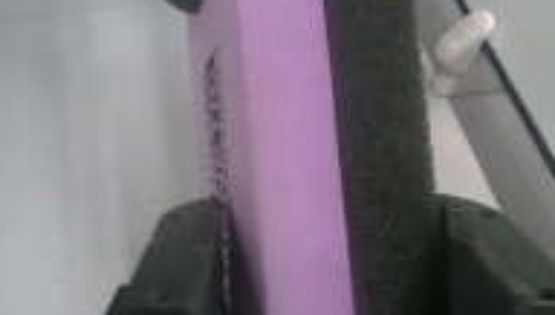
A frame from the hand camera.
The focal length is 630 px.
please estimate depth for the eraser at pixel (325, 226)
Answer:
3.4 inches
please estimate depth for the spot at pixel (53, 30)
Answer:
10.9 inches
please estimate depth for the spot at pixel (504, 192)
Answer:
8.7 inches
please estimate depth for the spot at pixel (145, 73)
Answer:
10.2 inches
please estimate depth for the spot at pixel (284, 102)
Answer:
3.5 inches
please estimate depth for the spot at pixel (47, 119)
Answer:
9.6 inches
